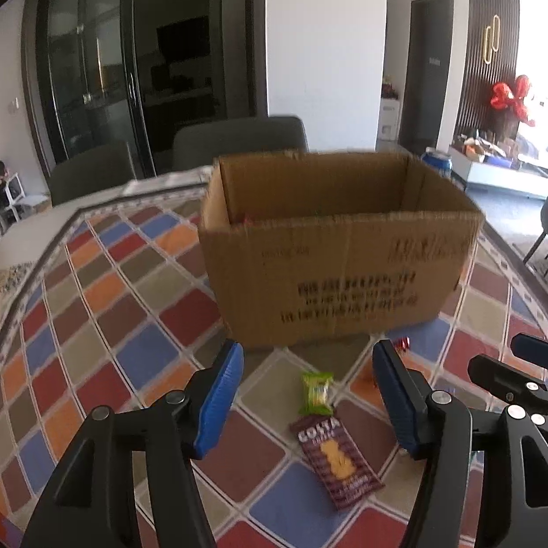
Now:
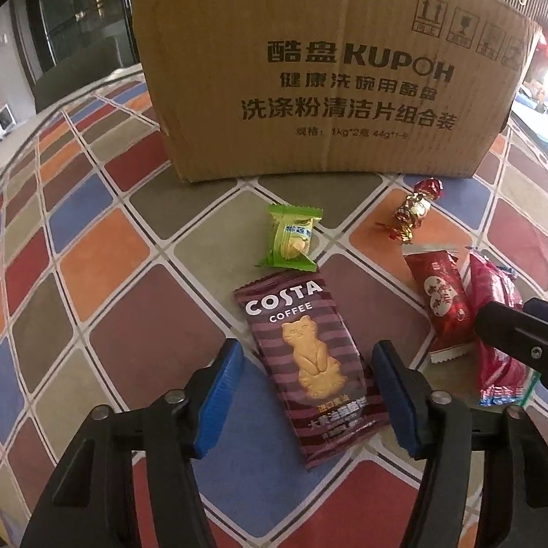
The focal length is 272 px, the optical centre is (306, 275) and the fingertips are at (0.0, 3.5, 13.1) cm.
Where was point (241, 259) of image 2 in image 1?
[287, 406]
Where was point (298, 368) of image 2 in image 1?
[330, 465]
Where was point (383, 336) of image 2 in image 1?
[375, 445]
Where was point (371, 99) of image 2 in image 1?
[361, 303]
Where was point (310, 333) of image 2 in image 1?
[335, 446]
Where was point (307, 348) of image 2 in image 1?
[334, 454]
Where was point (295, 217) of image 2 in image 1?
[317, 380]
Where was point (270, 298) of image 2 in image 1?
[311, 430]
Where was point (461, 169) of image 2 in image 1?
[427, 317]
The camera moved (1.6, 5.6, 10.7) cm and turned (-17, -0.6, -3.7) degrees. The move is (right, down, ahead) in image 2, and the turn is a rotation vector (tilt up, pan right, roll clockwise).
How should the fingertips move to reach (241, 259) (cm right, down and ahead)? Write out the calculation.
In image 1: (287, 406)
Lens distortion: too large to triangulate
Estimated depth ≈ 14.7 cm
Right of the camera = (x − centre x) × depth ÷ focal length = (241 − 306) × 14.7 ÷ 272 = -3.5 cm
Down from the camera = (y − centre y) × depth ÷ focal length = (259 − 275) × 14.7 ÷ 272 = -0.9 cm
Offset = (right, down, depth) − fingertips = (-3.5, -0.9, 14.7) − (0.0, 3.5, 13.1) = (-3.5, -4.4, 1.6) cm
Between the fingers? no
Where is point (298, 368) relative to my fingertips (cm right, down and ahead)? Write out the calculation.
In image 1: (330, 465)
Lens distortion: too large to triangulate
Estimated depth ≈ 11.2 cm
Right of the camera ≈ -0.3 cm
Down from the camera ≈ 4.0 cm
Offset = (right, down, depth) − fingertips = (-0.3, 4.0, 11.2) − (0.0, 3.5, 13.1) = (-0.3, 0.5, -1.9) cm
Between the fingers? yes
